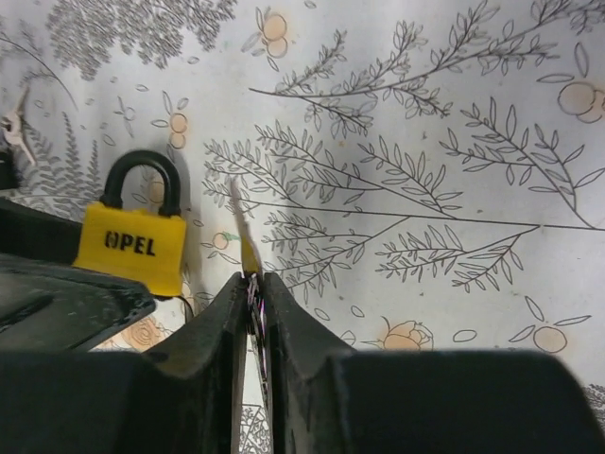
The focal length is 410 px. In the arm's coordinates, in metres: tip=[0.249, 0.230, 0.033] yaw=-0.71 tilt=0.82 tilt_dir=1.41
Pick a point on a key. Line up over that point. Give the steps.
Key: pixel (242, 232)
Spot straight below the gripper: (292, 261)
Offset right in the picture: about -0.025 m
Offset up in the picture: about 0.010 m
Picture right, in the arm's axes = (cos(yaw), sin(yaw)) = (cos(-0.71), sin(-0.71)) = (0.758, -0.652)
Picture up, in the arm's axes = (-sin(yaw), cos(yaw)) = (0.652, 0.758)
Move = offset right * picture right + offset up * picture up = -0.025 * (0.758, -0.652) + 0.010 * (0.652, 0.758) = (-0.012, 0.024) m
New position = tip + move = (0.249, 0.230) + (-0.012, 0.024) = (0.237, 0.254) m
Distance to move = sqrt((-0.012)^2 + 0.024^2) = 0.027 m
Lined up already (within 0.02 m)? 0.027 >= 0.02, so no
